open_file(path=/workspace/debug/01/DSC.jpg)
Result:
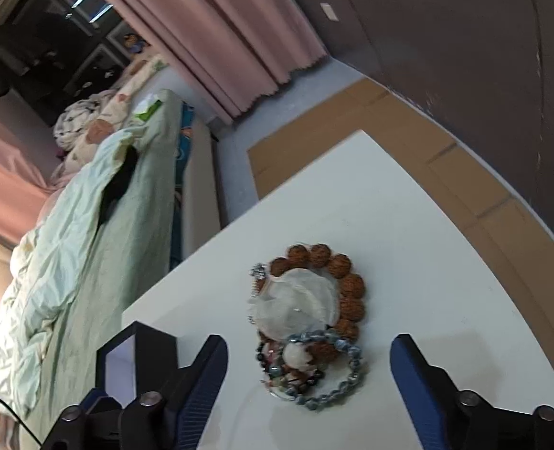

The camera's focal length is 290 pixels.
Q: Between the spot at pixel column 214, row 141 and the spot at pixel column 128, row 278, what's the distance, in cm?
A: 128.0cm.
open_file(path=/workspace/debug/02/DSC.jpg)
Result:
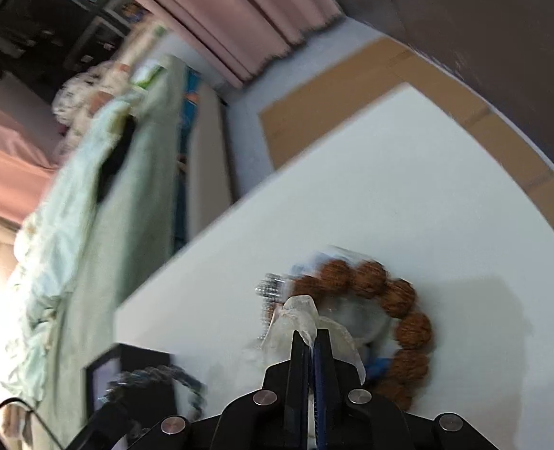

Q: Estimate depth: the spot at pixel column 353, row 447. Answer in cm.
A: 5.6cm.
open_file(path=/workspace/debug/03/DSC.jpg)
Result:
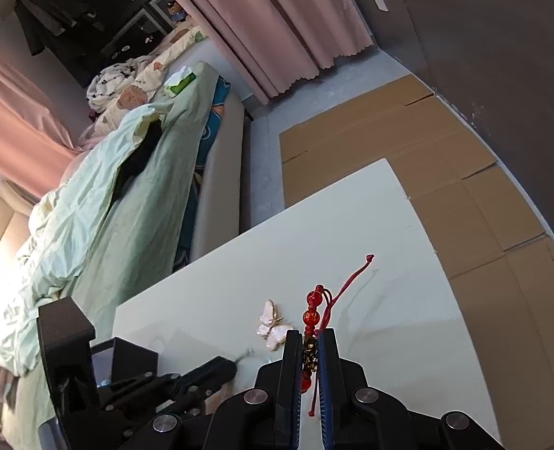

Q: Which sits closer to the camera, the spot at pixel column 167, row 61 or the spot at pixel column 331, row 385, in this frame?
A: The spot at pixel column 331, row 385.
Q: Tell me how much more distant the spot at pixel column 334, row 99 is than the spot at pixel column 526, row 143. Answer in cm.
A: 82.4cm.
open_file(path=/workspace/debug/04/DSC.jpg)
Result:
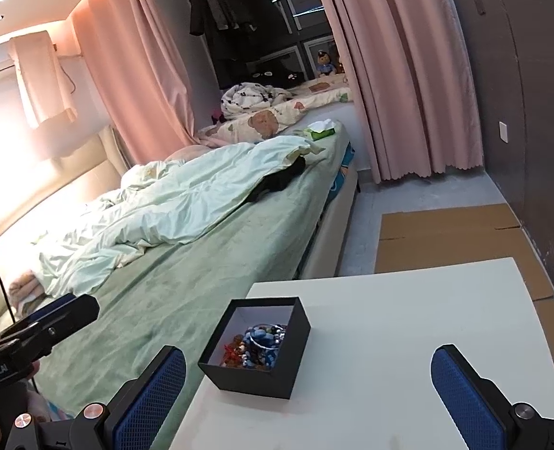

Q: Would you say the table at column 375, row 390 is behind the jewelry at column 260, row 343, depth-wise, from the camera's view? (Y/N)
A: N.
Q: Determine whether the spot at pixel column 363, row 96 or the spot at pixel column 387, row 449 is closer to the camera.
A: The spot at pixel column 387, row 449.
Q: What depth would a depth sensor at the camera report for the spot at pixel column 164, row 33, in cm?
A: 166.9cm.
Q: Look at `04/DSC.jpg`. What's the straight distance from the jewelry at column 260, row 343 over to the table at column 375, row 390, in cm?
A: 14.8cm.
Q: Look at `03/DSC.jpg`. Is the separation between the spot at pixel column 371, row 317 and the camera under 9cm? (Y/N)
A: N.
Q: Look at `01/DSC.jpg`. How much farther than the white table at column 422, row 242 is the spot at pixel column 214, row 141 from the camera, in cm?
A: 143.5cm.
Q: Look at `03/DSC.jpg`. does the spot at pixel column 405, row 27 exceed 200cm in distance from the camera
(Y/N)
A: N.
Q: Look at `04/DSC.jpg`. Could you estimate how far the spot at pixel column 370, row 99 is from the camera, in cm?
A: 147.5cm.
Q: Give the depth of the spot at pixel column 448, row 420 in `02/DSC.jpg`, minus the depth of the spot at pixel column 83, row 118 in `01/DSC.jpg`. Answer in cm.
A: -152.8cm.
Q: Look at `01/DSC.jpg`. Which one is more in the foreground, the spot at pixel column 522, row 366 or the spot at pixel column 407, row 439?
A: The spot at pixel column 522, row 366.
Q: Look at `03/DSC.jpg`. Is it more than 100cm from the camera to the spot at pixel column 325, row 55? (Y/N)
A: Y.
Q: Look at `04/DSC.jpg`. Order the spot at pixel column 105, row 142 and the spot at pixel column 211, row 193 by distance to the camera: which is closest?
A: The spot at pixel column 211, row 193.
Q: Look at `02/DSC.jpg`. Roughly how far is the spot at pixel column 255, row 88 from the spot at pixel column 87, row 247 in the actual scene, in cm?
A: 119.3cm.
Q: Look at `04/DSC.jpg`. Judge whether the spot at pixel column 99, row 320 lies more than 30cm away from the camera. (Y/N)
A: Y.
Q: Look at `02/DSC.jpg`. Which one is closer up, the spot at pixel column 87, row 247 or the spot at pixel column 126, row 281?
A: The spot at pixel column 126, row 281.
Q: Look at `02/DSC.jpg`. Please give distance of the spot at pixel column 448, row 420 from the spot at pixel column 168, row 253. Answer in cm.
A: 55.4cm.
